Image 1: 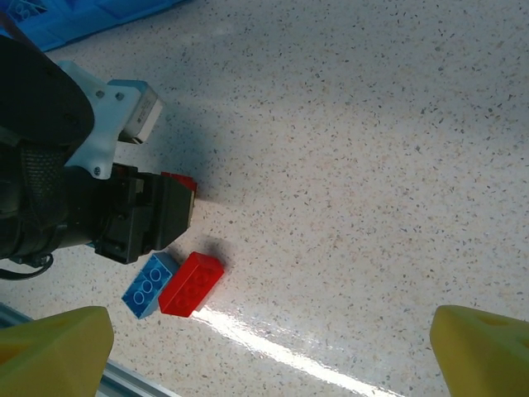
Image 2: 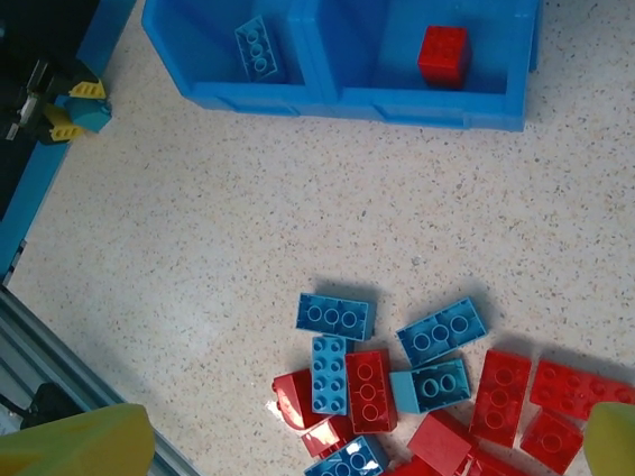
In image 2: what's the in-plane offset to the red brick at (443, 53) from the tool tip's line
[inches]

Right: 2.4 inches, up: 2.6 inches

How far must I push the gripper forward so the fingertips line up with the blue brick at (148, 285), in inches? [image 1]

~7.5 inches

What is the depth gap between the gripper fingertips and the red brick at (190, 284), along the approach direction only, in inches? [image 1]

~6.6 inches

